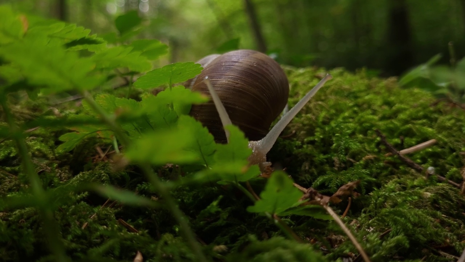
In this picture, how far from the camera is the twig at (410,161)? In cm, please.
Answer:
12.1 centimeters
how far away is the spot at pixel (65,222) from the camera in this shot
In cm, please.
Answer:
8.8 centimeters
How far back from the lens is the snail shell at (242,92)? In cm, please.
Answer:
11.6 centimeters
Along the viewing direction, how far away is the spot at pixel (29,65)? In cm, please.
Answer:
6.6 centimeters
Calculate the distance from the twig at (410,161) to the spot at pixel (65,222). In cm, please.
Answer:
11.2 centimeters
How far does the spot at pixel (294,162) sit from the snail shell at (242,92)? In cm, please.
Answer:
3.4 centimeters
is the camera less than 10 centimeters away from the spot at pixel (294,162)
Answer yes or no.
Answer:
no
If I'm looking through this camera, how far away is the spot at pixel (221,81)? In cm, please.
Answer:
11.8 centimeters
